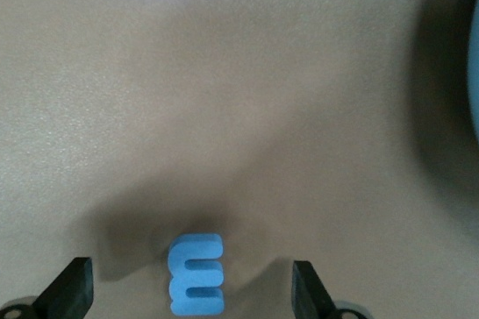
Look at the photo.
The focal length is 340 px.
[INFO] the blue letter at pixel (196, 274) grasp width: 23 millimetres.
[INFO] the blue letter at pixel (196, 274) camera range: 149 millimetres.
